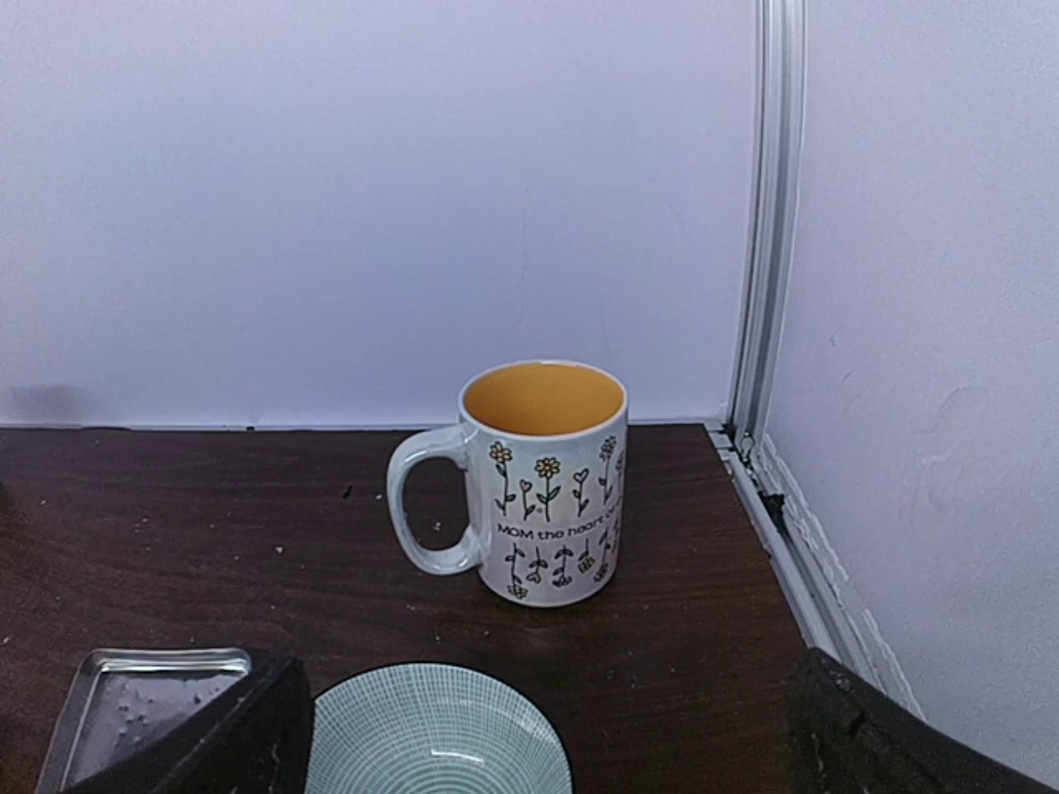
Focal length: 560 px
How far back from the lens is the flowered mug (inches)?

approximately 9.8 inches

I'd like to know the width of the flowered mug. Measure in inches.

approximately 4.6 inches

Looking at this photo, what's the depth of the teal bowl (inches)?

approximately 8.1 inches

Judging from the image, how far is the teal bowl at column 424, row 728 from the flowered mug at column 535, row 442 (inches)?

approximately 5.4 inches

